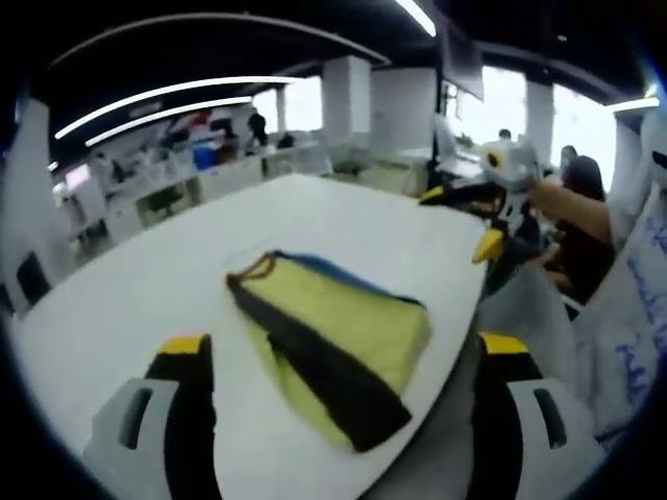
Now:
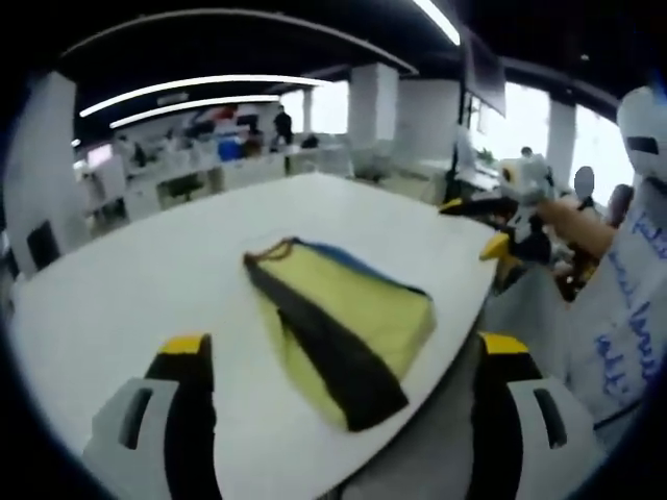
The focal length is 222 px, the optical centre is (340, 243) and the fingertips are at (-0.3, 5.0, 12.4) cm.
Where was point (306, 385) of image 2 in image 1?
[307, 412]
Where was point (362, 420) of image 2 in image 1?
[367, 440]
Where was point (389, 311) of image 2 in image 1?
[382, 325]
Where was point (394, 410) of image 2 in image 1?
[398, 427]
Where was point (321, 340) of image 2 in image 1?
[317, 365]
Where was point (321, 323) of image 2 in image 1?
[314, 345]
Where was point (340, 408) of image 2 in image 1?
[343, 432]
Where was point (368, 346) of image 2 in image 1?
[364, 364]
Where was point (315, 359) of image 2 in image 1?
[313, 386]
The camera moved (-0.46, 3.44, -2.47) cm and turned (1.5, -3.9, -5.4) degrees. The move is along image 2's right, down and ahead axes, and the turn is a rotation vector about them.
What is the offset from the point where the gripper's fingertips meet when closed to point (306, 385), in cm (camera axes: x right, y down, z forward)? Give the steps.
In image 1: (307, 412)
Lens distortion: too large to triangulate
Depth ≈ 25.2 cm
Right of the camera ≈ -4.5 cm
Down from the camera ≈ 19.2 cm
From the fingertips = (right, down, depth) − fingertips = (-4.5, 19.2, 25.2) − (-0.3, 5.0, 12.4) = (-4.2, 14.2, 12.8) cm
Would closing now pinch that exact spot? no
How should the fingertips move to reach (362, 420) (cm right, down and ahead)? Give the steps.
In image 1: (367, 440)
Lens distortion: too large to triangulate
Depth ≈ 20.2 cm
Right of the camera ≈ 2.6 cm
Down from the camera ≈ 21.2 cm
From the fingertips = (right, down, depth) − fingertips = (2.6, 21.2, 20.2) − (-0.3, 5.0, 12.4) = (2.9, 16.2, 7.8) cm
Would closing now pinch that exact spot? no
